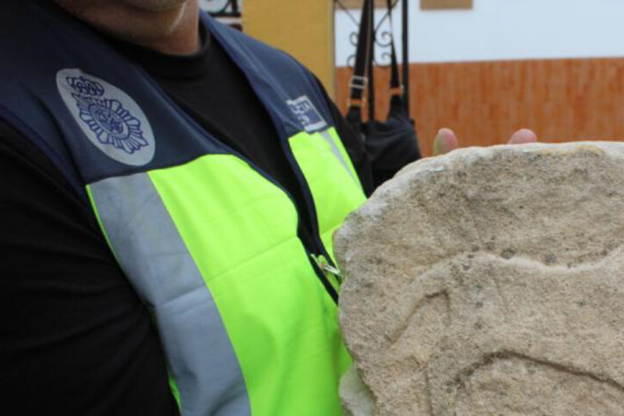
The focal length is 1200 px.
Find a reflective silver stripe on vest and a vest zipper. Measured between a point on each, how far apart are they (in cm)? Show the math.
Reflective silver stripe on vest: pixel (184, 331), depth ≈ 91.9 cm
Vest zipper: pixel (307, 204), depth ≈ 106.4 cm
Gap in the image plane ≈ 13.4 cm
Depth gap = 106.4 − 91.9 = 14.5 cm
Total distance = √(gap in the image plane² + depth gap²) = √(13.4² + 14.5²) = 19.7 cm
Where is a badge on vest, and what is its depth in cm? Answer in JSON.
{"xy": [108, 117], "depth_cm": 91.3}
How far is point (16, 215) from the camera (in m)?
0.84
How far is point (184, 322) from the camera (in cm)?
91.8
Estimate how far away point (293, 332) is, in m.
0.99
